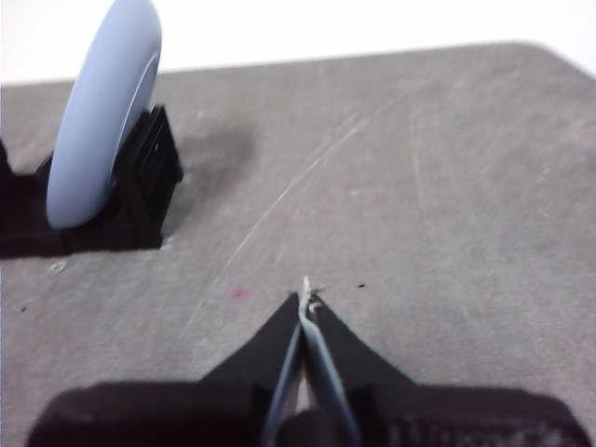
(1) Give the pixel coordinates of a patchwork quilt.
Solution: I'd need a view that shows the patchwork quilt, and this one doesn't.
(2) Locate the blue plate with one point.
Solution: <103, 122>
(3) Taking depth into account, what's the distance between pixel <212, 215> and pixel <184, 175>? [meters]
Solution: approx. 0.085 metres
